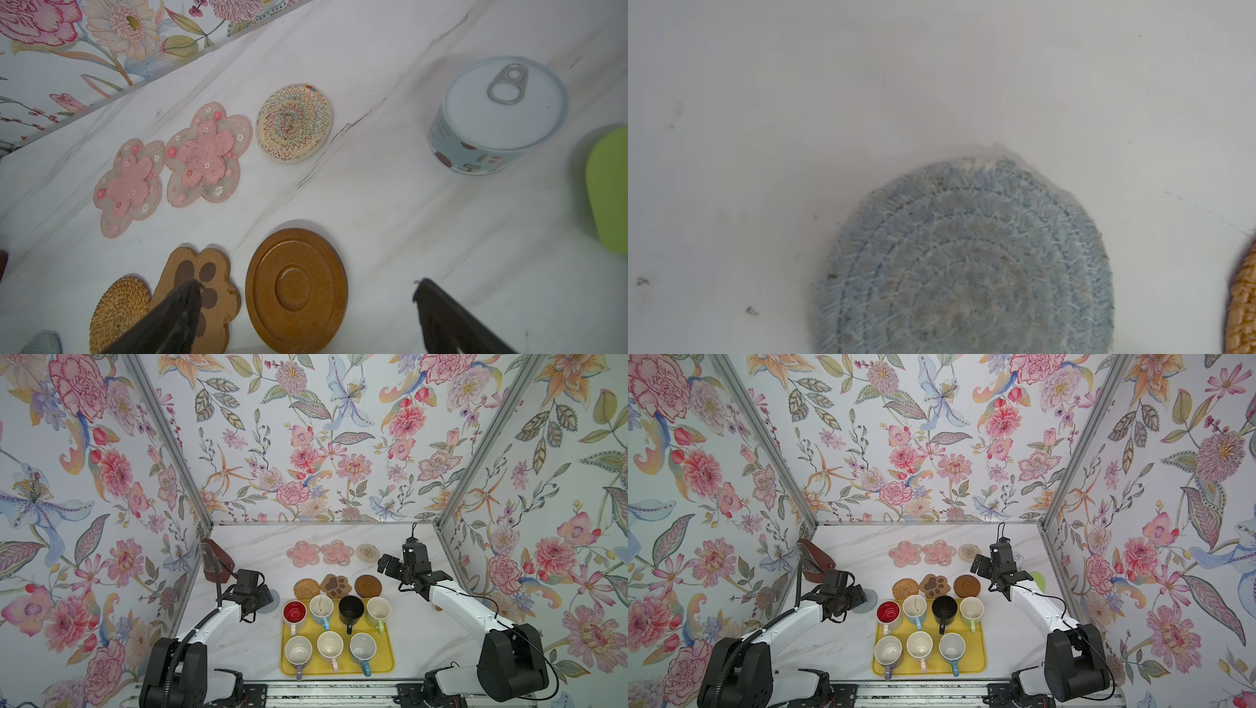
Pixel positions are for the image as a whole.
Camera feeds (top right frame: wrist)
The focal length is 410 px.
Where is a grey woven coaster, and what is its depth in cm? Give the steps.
Pixel: (962, 324)
Endpoints: (813, 350), (1113, 292)
Size in the image = √((1113 − 813)² + (350 − 292)²) = 306 px
True size ≈ 11.3 cm
Depth = focal length × true size ÷ size in the image = 410 × 11.3 ÷ 306 = 15.1 cm
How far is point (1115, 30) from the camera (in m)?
0.16
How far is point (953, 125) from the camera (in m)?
0.15
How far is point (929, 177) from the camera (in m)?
0.14
